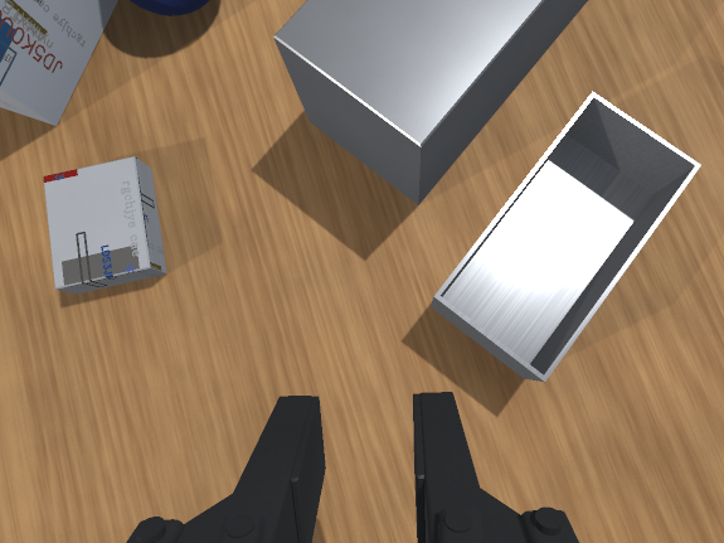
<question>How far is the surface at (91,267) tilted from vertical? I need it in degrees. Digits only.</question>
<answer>90</answer>
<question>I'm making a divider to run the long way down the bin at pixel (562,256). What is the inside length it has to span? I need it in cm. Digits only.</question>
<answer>13</answer>
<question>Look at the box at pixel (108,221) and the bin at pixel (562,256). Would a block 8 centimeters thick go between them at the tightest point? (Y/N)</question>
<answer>Y</answer>
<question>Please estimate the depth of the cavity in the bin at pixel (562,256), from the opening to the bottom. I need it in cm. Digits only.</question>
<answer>4</answer>
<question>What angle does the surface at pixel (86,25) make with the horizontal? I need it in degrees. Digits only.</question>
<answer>90</answer>
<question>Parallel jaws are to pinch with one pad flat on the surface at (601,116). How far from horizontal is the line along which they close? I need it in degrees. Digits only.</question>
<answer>0</answer>
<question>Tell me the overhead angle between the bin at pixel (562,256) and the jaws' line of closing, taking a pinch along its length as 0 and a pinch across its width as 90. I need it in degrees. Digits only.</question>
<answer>51</answer>
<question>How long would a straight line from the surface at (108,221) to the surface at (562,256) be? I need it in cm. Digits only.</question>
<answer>25</answer>
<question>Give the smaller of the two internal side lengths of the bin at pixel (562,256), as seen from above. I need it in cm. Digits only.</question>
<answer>6</answer>
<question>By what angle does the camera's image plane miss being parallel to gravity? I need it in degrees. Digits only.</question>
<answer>79</answer>
